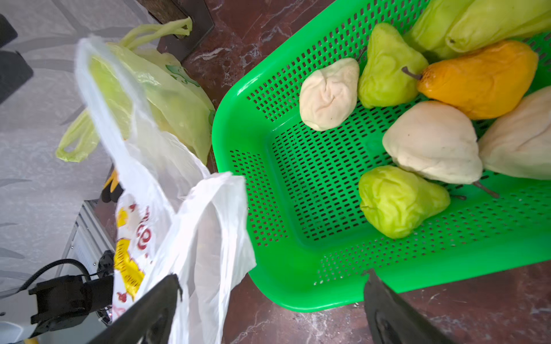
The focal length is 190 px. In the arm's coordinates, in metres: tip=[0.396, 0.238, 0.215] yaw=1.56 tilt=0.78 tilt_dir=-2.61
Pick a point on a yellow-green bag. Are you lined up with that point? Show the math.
Yellow-green bag: at (182, 109)
Spot straight below the gripper: (334, 236)
Offset right in the image ≈ -0.213 m
Offset up in the image ≈ 0.184 m
Image right, in the arm's axes = (cos(yaw), sin(yaw)) = (cos(1.56), sin(1.56)) = (0.011, 1.000)
Image up, in the arm's axes = (-sin(yaw), cos(yaw)) = (-1.000, 0.011)
Move = offset right * image right + offset up * image up = -0.213 * (0.011, 1.000) + 0.184 * (-1.000, 0.011) = (-0.186, -0.211) m
New position = tip + move = (0.396, 0.238) + (-0.186, -0.211) = (0.210, 0.027) m
Distance to move = sqrt((-0.186)^2 + (-0.211)^2) = 0.281 m
Lined up (within 0.02 m)? 0.281 >= 0.02, so no
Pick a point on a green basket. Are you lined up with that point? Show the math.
Green basket: at (318, 245)
Spot straight below the gripper: (334, 236)
Offset right in the image ≈ -0.023 m
Offset up in the image ≈ -0.012 m
Image right, in the arm's axes = (cos(yaw), sin(yaw)) = (cos(1.56), sin(1.56)) = (0.011, 1.000)
Image up, in the arm's axes = (-sin(yaw), cos(yaw)) = (-1.000, 0.011)
Move = offset right * image right + offset up * image up = -0.023 * (0.011, 1.000) + (-0.012) * (-1.000, 0.011) = (0.012, -0.023) m
New position = tip + move = (0.396, 0.238) + (0.012, -0.023) = (0.408, 0.215) m
Distance to move = sqrt(0.012^2 + (-0.023)^2) = 0.026 m
Lined up (within 0.02 m)? 0.026 >= 0.02, so no
